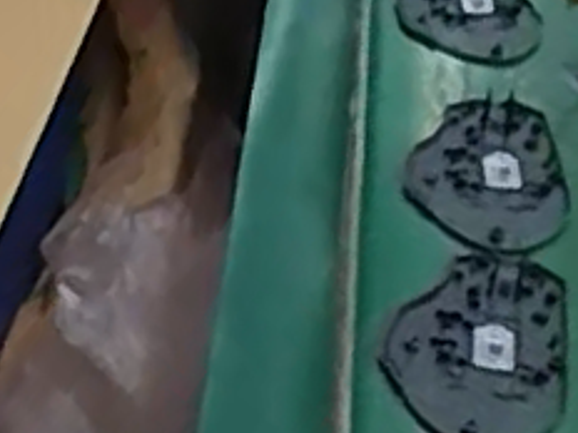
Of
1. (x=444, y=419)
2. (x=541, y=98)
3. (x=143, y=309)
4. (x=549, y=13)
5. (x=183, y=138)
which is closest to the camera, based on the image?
(x=444, y=419)

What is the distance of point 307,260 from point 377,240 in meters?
0.036

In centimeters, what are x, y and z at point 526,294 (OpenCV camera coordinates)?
(10.4, 3.4, 63.0)

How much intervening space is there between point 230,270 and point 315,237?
4.9 centimetres

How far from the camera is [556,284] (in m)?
0.635

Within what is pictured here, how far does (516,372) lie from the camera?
0.596m

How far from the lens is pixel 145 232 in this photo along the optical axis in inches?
44.26

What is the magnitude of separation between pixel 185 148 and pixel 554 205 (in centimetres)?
77.2

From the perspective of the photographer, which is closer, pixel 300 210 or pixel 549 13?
pixel 300 210

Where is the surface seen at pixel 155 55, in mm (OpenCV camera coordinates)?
(-141, -171, 1481)

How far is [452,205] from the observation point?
0.677 meters

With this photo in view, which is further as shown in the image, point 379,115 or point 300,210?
point 379,115

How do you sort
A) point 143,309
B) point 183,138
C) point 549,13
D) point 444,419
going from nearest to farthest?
point 444,419 < point 549,13 < point 143,309 < point 183,138

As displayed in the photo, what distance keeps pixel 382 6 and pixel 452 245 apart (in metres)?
0.225

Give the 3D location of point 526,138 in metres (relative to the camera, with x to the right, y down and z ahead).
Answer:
(0.121, -0.040, 0.728)

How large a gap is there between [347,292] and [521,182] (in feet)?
0.447

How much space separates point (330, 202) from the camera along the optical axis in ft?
2.209

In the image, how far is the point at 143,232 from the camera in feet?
3.688

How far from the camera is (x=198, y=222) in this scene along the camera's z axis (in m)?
1.116

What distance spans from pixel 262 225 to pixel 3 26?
333mm

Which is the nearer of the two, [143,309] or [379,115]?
[379,115]

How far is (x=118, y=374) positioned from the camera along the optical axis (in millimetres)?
999

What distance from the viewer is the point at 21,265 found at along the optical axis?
1.493 metres
